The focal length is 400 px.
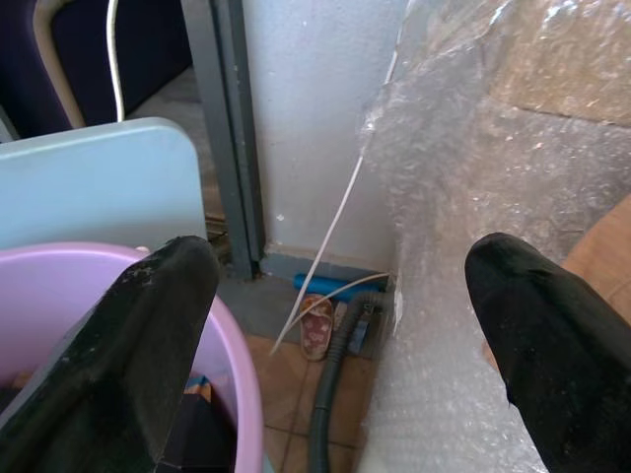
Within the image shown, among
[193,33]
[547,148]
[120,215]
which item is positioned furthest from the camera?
[193,33]

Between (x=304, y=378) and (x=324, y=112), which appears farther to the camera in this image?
(x=304, y=378)

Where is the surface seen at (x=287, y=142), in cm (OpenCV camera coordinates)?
(-6.5, -19.4, 82.3)

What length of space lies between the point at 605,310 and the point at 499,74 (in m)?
0.087

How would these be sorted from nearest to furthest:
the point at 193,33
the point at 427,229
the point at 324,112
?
the point at 427,229
the point at 193,33
the point at 324,112

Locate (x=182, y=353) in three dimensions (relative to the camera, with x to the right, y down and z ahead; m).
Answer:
(-0.028, 0.024, 0.081)

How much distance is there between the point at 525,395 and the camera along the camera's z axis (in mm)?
77

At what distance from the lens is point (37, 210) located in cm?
35.9

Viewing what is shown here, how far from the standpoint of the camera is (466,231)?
165 millimetres

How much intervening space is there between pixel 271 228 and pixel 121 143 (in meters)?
0.615

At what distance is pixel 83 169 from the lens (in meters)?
0.360

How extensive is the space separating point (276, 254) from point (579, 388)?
932 millimetres

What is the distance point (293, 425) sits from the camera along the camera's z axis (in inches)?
32.74

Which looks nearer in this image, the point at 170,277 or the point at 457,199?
the point at 170,277

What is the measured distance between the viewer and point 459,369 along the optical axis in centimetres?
19.7

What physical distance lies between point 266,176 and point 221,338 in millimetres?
641

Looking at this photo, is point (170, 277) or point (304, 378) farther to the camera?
point (304, 378)

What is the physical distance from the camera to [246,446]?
0.224 metres

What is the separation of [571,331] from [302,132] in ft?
2.541

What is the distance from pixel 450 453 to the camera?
23.4cm

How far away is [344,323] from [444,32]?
2.637 ft

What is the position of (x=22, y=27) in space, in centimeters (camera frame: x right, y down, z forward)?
(-80.9, -57.3, 109.0)

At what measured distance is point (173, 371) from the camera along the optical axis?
0.075 m
